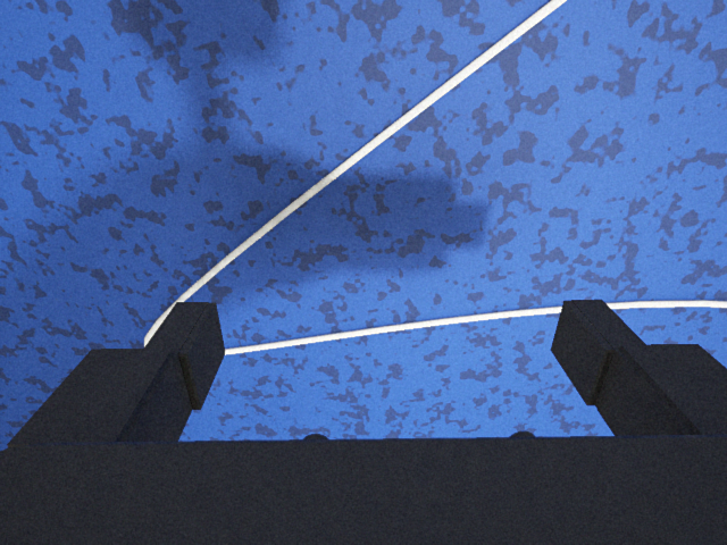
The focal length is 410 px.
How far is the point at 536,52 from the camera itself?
0.165 meters

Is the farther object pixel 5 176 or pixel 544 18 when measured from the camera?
pixel 5 176

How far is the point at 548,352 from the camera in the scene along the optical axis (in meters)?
0.243

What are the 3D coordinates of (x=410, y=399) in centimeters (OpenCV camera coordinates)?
(3.0, 8.1, 26.6)

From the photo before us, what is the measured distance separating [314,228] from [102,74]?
0.110 meters

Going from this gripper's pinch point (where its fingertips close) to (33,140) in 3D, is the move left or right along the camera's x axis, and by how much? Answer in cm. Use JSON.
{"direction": "left", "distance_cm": 15.9}

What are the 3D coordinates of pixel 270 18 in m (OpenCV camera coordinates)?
(-0.036, -0.099, 0.162)

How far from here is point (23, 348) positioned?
10.01 inches

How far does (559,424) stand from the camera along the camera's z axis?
273mm

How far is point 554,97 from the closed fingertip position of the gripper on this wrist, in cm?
12.4

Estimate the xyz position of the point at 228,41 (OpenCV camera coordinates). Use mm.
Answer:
(-54, -93, 166)

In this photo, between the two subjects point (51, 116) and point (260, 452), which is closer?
point (260, 452)

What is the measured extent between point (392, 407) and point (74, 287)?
200 mm

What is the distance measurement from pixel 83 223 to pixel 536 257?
23.1 cm

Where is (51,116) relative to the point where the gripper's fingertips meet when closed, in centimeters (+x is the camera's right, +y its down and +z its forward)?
(-14.6, -8.6, 5.7)

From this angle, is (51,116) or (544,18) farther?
(51,116)

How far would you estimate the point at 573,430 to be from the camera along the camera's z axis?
0.276 meters

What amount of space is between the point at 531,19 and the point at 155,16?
0.478ft

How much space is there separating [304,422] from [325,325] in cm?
8.5

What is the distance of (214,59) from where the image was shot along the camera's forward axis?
17.0cm

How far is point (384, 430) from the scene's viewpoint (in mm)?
282

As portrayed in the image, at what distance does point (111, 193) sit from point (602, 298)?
0.843ft

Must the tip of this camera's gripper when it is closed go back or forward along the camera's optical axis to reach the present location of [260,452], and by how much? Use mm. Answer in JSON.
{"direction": "back", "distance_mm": 67}

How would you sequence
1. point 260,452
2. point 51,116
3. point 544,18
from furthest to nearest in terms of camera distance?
1. point 51,116
2. point 544,18
3. point 260,452

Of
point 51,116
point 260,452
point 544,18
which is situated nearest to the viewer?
point 260,452

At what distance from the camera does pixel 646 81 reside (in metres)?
0.169

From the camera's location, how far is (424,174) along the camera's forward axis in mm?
191
